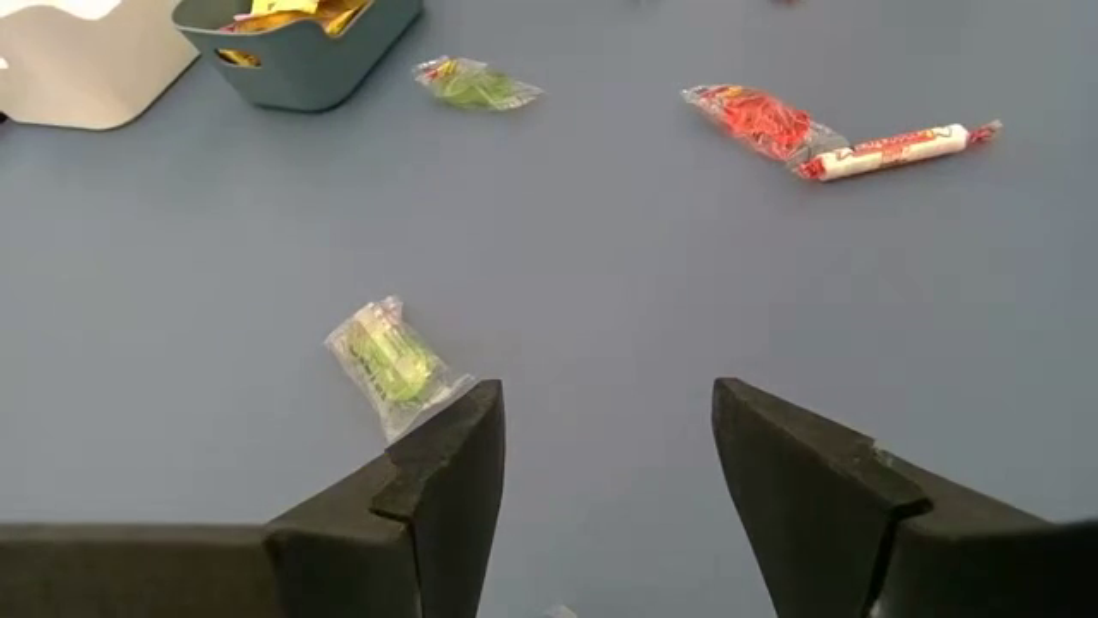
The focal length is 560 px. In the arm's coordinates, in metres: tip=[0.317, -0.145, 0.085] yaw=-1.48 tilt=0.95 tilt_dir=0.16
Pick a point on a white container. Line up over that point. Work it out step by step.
White container: pixel (96, 54)
Where the gripper would land: (612, 526)
Offset right in the image ≈ -0.305 m
Offset up in the image ≈ 0.282 m
Image right, in the arm's axes = (cos(yaw), sin(yaw)) = (cos(-1.48), sin(-1.48)) = (0.091, -0.996)
Image up, in the arm's axes = (-sin(yaw), cos(yaw)) = (0.996, 0.091)
Move = offset right * image right + offset up * image up = -0.305 * (0.091, -0.996) + 0.282 * (0.996, 0.091) = (0.253, 0.329) m
Target = tip + move = (0.317, -0.145) + (0.253, 0.329) = (0.570, 0.184) m
Length of the move = sqrt(0.253^2 + 0.329^2) = 0.415 m
Lined up before the move (within 0.02 m)? 0.415 >= 0.02, so no
